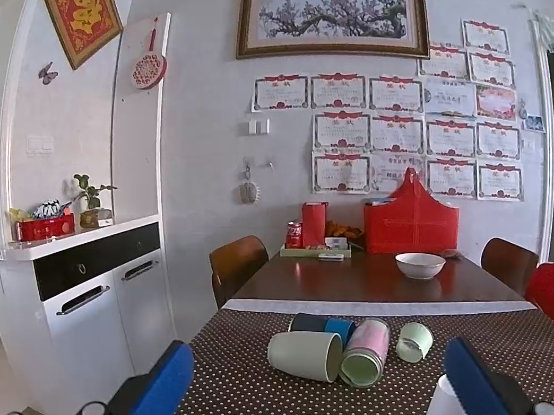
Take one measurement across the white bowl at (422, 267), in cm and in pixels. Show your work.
Real size ≈ 15.4 cm
Edge pixels: (397, 266), (443, 266)
Apparent size = 443 - 397 = 46 px
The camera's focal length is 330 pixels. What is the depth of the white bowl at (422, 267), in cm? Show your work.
Distance from the camera = focal length * real size / apparent size = 330 * 15.4 / 46 = 110.5 cm
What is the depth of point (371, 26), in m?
1.374
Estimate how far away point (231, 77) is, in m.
1.509
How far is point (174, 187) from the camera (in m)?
1.662
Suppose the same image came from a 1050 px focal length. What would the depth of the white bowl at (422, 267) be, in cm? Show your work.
Distance from the camera = focal length * real size / apparent size = 1050 * 15.4 / 46 = 351.5 cm
